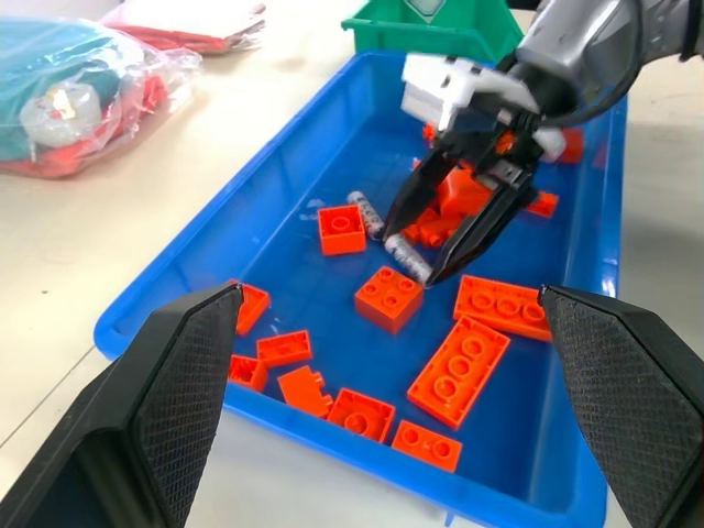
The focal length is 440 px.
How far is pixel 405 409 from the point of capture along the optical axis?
22.4 centimetres

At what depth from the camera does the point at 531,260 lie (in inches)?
11.18

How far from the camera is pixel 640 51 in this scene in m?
0.232

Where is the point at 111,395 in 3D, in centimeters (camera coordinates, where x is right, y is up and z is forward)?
(-3.3, -1.8, 6.0)

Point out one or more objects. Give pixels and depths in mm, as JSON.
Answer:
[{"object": "held battery", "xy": [405, 256], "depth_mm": 279}]

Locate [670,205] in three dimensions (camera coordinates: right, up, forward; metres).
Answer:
(0.238, 0.046, 0.318)

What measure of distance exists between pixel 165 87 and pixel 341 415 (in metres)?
0.420

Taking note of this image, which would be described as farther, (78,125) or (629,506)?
(78,125)

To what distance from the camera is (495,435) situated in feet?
0.695

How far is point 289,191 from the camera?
12.85 inches

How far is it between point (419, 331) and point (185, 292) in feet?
0.448

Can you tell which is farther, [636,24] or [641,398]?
[636,24]

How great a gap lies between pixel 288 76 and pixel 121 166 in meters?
0.218

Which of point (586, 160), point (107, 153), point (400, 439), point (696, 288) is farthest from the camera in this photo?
point (107, 153)

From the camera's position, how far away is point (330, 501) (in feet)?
0.662

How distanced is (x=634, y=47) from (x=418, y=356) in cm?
20.3

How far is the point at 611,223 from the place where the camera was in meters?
0.233

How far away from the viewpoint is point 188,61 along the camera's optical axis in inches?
18.92
